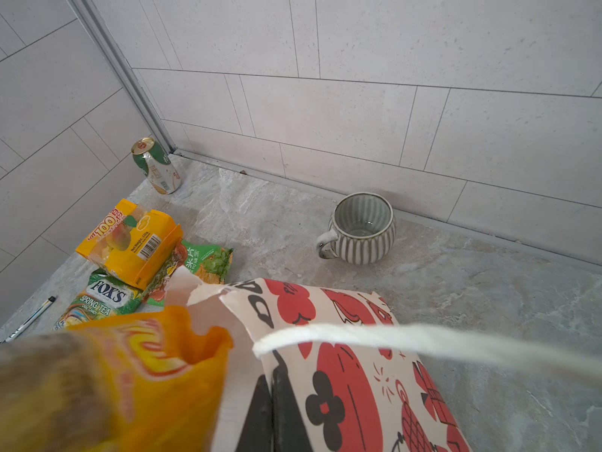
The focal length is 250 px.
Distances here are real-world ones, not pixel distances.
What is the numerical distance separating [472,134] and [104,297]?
616mm

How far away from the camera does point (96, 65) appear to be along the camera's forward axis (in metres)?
0.548

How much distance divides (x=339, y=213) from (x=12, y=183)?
65.9cm

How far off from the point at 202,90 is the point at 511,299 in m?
0.635

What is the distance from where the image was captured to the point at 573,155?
1.110 feet

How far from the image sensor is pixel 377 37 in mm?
338

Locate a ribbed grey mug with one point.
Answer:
(360,229)

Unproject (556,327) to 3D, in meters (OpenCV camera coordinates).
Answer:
(0.319, 0.121, 0.352)

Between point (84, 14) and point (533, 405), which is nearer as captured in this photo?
point (533, 405)

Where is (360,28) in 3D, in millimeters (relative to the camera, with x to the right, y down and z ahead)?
(69, -226, 338)

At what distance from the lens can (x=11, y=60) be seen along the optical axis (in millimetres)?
432

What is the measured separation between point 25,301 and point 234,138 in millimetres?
611

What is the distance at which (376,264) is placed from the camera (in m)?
0.427

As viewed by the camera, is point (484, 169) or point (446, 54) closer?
point (446, 54)

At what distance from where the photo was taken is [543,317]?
360 mm

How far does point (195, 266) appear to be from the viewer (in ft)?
1.393

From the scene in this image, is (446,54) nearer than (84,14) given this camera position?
Yes

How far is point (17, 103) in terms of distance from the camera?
448mm
